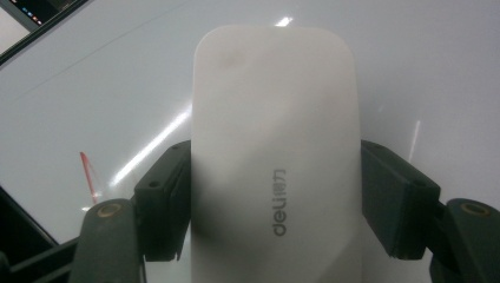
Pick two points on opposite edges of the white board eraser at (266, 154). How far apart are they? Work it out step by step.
Real span ≈ 6.0 cm
Endpoints: (192, 154), (359, 154)
Apparent span = 359 − 192 = 167 px
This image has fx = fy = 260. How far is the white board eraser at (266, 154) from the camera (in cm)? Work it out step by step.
Depth = focal length × real span / apparent span = 260 × 6.0 / 167 = 9.3 cm
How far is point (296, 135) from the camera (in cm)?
9.2
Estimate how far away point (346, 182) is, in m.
0.09
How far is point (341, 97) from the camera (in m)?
0.10
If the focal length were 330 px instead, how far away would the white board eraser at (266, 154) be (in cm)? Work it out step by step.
Depth = focal length × real span / apparent span = 330 × 6.0 / 167 = 11.9 cm
